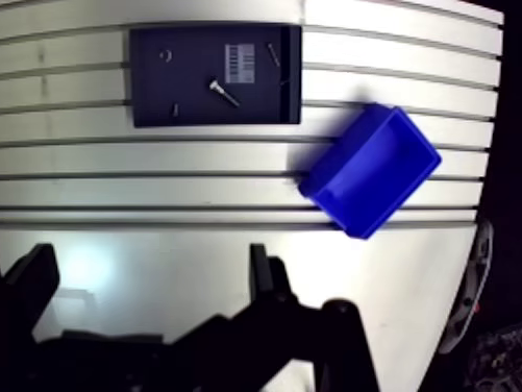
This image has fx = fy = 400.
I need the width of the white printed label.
3.7 cm.
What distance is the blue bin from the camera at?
53.6 cm.
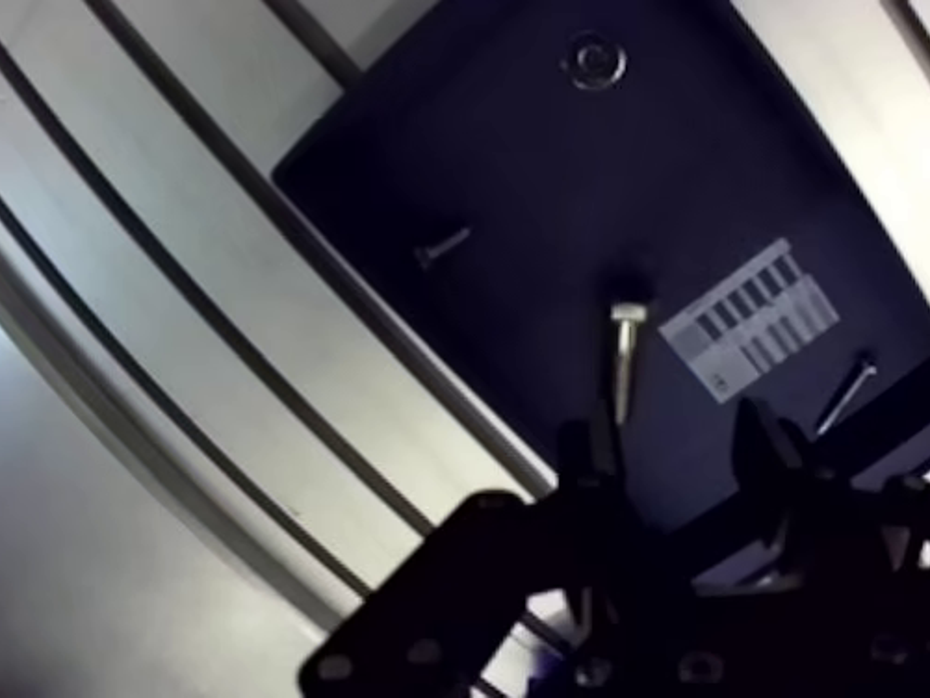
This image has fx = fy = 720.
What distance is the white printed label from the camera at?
22.2 cm.
